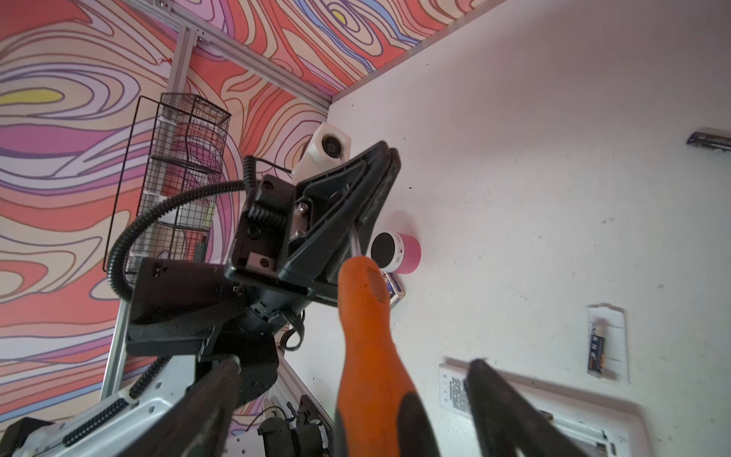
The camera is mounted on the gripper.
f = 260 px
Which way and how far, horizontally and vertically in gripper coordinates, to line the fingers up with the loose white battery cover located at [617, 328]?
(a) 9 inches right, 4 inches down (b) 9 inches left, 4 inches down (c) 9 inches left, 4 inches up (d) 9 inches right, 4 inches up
a
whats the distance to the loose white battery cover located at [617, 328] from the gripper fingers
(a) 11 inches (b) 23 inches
a
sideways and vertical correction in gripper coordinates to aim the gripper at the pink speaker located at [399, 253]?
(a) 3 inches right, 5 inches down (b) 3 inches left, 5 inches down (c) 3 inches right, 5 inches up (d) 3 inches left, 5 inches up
a
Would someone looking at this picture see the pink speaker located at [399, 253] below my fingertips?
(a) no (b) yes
a
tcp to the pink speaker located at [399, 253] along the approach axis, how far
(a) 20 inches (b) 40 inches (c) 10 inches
c
